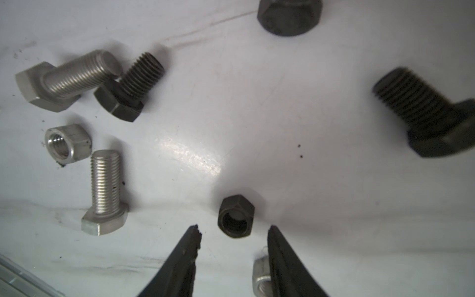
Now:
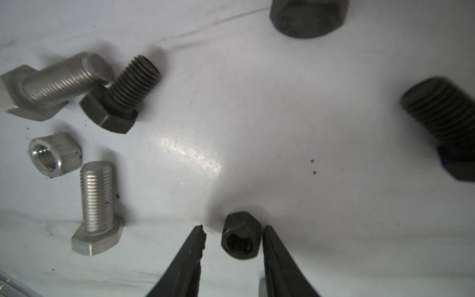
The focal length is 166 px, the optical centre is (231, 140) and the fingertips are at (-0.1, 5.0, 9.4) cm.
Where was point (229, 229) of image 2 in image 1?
[225, 209]
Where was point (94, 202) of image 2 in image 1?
[102, 186]
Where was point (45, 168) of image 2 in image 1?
[58, 156]
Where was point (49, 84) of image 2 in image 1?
[67, 78]
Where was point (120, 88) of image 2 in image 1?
[129, 80]
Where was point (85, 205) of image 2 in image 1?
[95, 188]
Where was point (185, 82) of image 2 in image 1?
[185, 76]
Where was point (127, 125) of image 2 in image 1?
[134, 114]
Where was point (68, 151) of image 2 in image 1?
[79, 140]
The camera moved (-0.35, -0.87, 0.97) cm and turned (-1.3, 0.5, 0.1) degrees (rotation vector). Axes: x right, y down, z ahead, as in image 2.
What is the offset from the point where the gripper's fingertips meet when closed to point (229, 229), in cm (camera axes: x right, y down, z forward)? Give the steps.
Match in image 1: (225, 209)
Lens distortion: small
With the camera's turn undone = (225, 209) rotated by (1.3, -0.5, -0.1) degrees = (224, 205)
Parallax in y = 205 - 229 = -24 px
Pixels from centre = 205 - 140 = 65 px
Depth = (focal length · move down - pixels from centre · move ahead) / parallax = (166 · (-0.87) - 65 · 0.97) / (-24) = (-144.42 - 63.05) / (-24) = -207.47 / (-24) = 8.6 cm
Right of the camera ≈ -0.1 cm
Down from the camera ≈ 4.4 cm
Offset = (right, down, depth) - fingertips = (-0.1, 4.4, 8.6) - (-0.1, 5.0, 9.4) = (0.0, -0.6, -0.8) cm
Between the fingers? yes
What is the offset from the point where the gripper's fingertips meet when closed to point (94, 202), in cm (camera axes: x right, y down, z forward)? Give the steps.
Match in image 1: (102, 186)
Lens distortion: small
With the camera's turn undone = (102, 186) rotated by (1.3, -0.5, -0.1) degrees = (101, 182)
Parallax in y = 182 - 202 = -20 px
Pixels from centre = 182 - 140 = 42 px
Depth = (focal length · move down - pixels from centre · move ahead) / parallax = (166 · (-0.87) - 42 · 0.97) / (-20) = (-144.42 - 40.74) / (-20) = -185.16 / (-20) = 9.3 cm
Right of the camera ≈ -7.6 cm
Down from the camera ≈ 3.3 cm
Offset = (right, down, depth) - fingertips = (-7.6, 3.3, 9.3) - (-0.1, 5.0, 9.4) = (-7.5, -1.7, -0.1) cm
Between the fingers? no
